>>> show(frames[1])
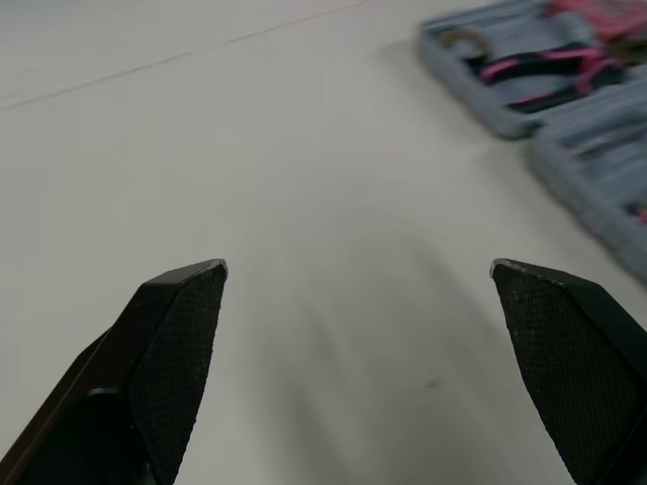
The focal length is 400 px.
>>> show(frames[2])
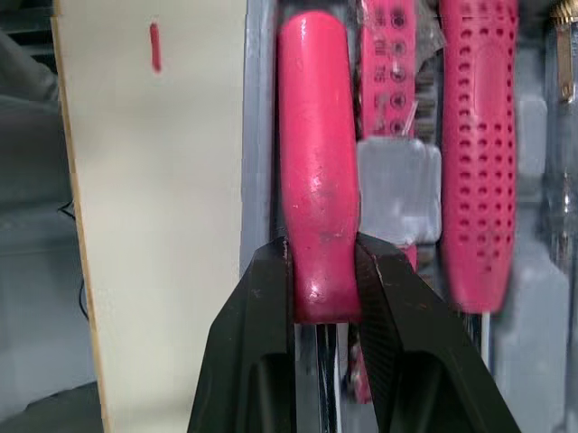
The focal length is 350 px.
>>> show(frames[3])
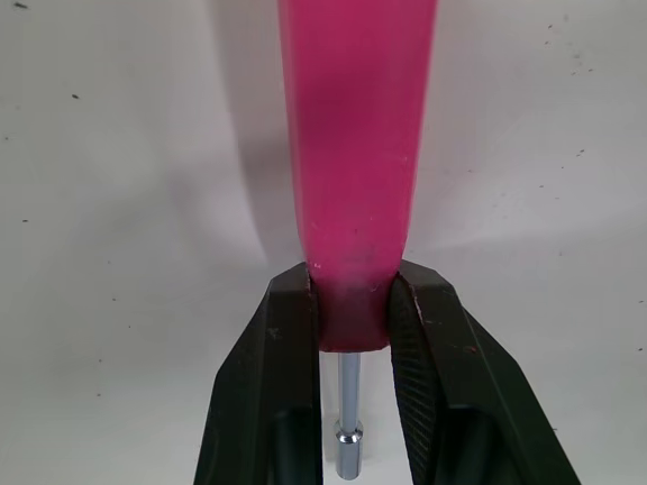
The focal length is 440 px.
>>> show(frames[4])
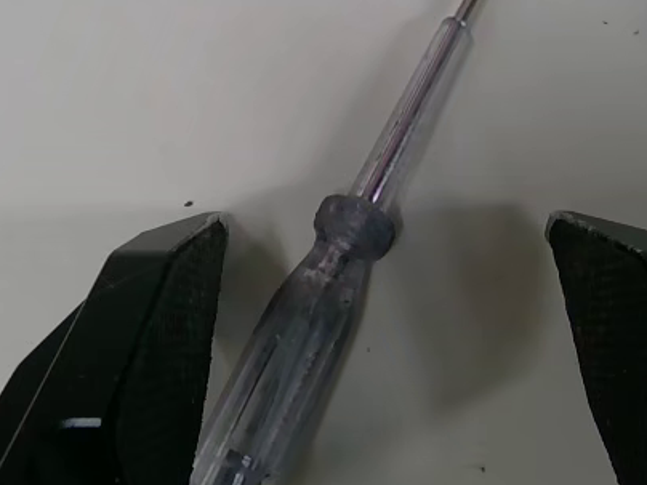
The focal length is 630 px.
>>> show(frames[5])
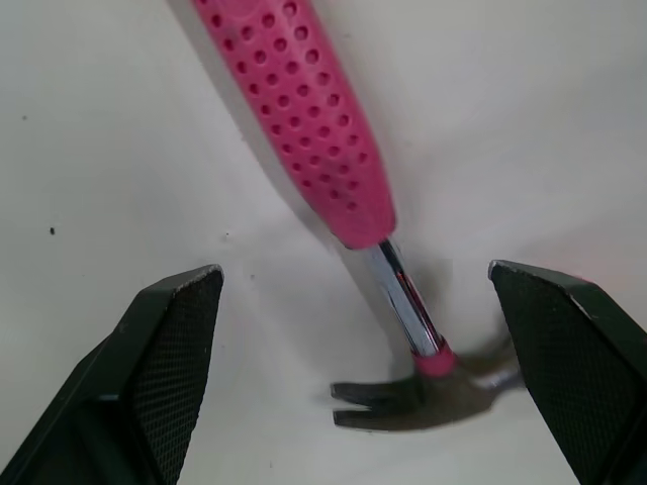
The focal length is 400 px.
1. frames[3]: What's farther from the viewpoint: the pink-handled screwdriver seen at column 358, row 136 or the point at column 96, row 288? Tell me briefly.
I'd go with the point at column 96, row 288.
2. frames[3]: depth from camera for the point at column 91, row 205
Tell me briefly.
It's 9.3 centimetres away.
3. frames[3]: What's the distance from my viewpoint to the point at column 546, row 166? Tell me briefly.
The camera is 9.6 centimetres from the point at column 546, row 166.
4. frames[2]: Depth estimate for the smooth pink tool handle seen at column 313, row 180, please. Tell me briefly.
It's 9.2 centimetres away.
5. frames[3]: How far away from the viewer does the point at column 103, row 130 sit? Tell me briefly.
Around 8.4 centimetres.
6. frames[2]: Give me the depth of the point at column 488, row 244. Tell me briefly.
The camera is 10.7 centimetres from the point at column 488, row 244.
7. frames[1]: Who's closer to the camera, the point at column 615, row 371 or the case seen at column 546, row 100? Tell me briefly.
Should be the point at column 615, row 371.
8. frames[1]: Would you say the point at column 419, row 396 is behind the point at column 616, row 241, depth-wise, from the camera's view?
no
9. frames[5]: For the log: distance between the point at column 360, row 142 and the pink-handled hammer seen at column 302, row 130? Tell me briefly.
Estimated: 1.3 centimetres.
